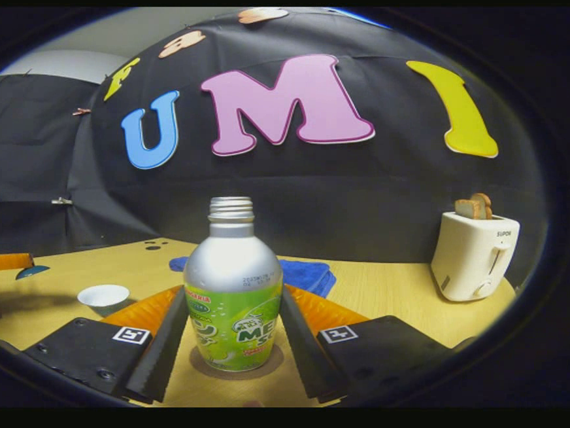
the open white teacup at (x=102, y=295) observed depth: 18.7 cm
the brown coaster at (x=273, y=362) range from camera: 15.9 cm
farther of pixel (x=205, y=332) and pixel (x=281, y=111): pixel (x=281, y=111)
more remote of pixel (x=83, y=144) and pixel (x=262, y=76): pixel (x=83, y=144)
